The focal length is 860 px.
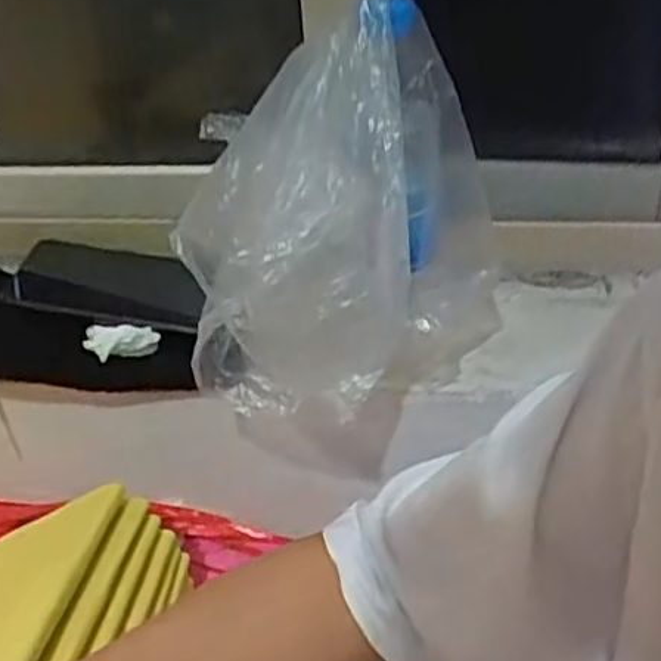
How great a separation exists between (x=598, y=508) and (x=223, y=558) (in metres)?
0.346

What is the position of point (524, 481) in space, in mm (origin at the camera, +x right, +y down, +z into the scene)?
(74, 57, 327)

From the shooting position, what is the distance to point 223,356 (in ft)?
1.636

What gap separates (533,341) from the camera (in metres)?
0.572

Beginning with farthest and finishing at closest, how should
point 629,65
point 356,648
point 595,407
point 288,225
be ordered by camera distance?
point 629,65 → point 288,225 → point 356,648 → point 595,407

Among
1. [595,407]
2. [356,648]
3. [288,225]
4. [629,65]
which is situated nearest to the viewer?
[595,407]

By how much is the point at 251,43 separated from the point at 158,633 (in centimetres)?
52.9

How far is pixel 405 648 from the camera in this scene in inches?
14.85

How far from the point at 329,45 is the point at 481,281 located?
6.48 inches

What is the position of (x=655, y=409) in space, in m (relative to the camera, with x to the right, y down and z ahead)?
(0.112, 0.027, 0.296)

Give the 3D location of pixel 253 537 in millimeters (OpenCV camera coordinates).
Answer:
(-55, 147, 609)

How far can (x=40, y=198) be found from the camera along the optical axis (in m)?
0.627

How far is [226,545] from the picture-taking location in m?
0.613

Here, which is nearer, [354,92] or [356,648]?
[356,648]

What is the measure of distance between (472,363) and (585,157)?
0.497 ft

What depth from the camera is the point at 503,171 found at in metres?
0.538

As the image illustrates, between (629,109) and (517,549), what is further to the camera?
(629,109)

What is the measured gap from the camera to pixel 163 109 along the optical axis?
86.2 centimetres

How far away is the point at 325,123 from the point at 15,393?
29.2 centimetres

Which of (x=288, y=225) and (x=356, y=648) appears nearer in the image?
(x=356, y=648)

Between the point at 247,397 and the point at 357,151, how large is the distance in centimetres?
15.4

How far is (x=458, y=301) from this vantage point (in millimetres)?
509

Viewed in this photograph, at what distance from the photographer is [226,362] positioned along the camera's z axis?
503mm
